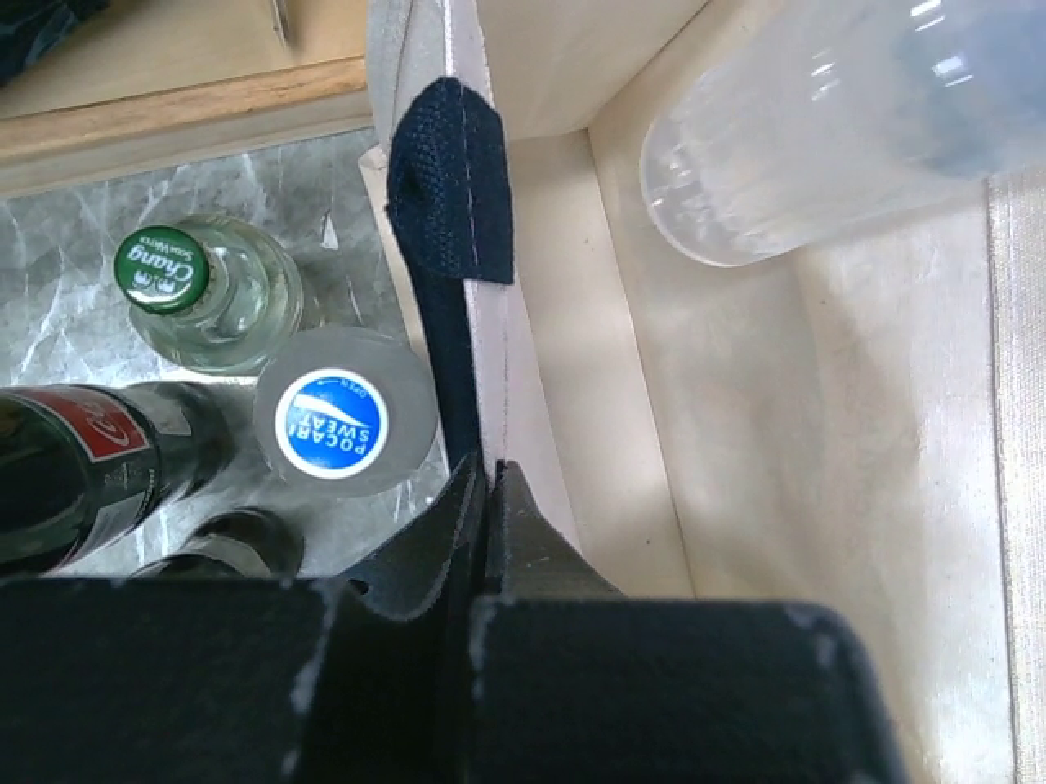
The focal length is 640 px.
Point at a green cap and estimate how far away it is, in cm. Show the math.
Pixel: (160, 265)
Endpoints: (115, 269), (208, 269)
Size in pixels = 208 - 115 = 93 px
Physical size ≈ 2.7 cm
Depth = focal length · physical size / size in pixels = 640 · 2.7 / 93 = 18.6 cm
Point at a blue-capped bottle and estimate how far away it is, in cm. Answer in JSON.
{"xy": [347, 415], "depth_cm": 16.8}
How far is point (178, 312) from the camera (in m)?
0.197
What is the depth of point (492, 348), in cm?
13.2
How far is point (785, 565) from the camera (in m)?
0.299
